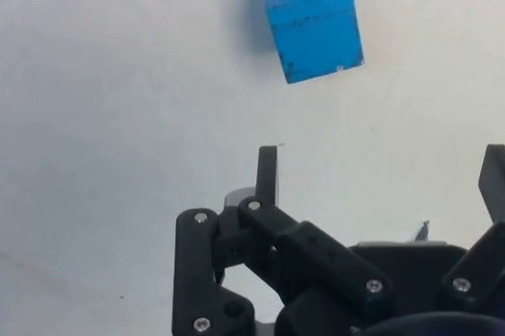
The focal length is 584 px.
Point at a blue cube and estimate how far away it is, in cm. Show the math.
Pixel: (313, 39)
Edge pixels: (275, 42), (357, 27)
Size in the image = sqrt((357 - 275)**2 + (42 - 27)**2) = 83 px
True size ~ 4.9 cm
Distance from the camera = focal length * true size / size in the image = 584 * 4.9 / 83 = 34.5 cm
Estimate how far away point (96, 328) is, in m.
0.58
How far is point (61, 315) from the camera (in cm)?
56.4
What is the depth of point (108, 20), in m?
0.38
